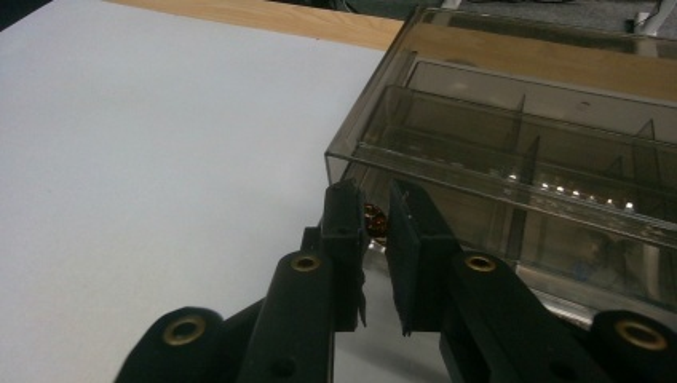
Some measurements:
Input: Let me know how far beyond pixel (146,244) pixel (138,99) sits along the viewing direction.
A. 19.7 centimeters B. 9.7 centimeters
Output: B. 9.7 centimeters
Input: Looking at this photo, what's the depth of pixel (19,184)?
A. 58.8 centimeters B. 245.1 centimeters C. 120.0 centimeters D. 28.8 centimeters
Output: D. 28.8 centimeters
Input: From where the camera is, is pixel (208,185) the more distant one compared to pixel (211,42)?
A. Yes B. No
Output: B. No
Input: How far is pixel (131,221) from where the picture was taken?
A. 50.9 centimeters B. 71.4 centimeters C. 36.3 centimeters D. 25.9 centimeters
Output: D. 25.9 centimeters
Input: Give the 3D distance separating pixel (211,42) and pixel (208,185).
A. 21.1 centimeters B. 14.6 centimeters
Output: A. 21.1 centimeters
